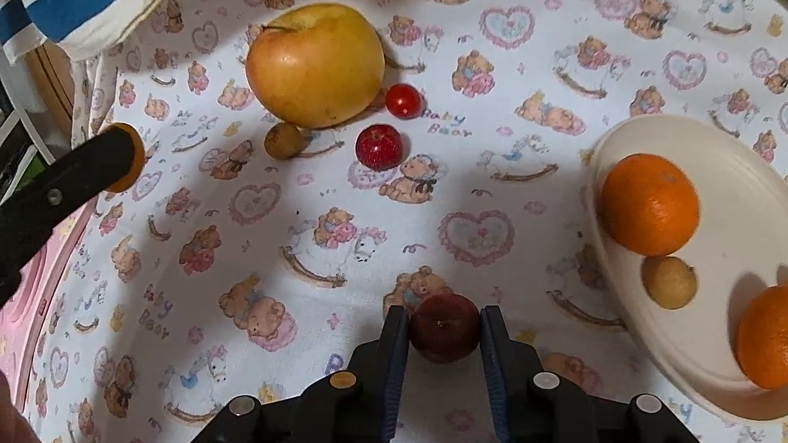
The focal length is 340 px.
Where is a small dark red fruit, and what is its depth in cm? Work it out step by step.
Pixel: (444, 327)
Edges: (444, 292), (444, 363)
Size in pixels = 363 - 292 = 71 px
True size ≈ 2.6 cm
Distance = focal length × true size / size in pixels = 340 × 2.6 / 71 = 12.5 cm
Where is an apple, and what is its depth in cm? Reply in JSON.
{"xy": [314, 65], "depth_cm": 16.5}
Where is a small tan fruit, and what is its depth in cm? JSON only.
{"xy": [669, 282], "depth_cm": 12.3}
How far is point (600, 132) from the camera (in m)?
0.21
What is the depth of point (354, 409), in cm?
7.2
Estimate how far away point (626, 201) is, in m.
0.13
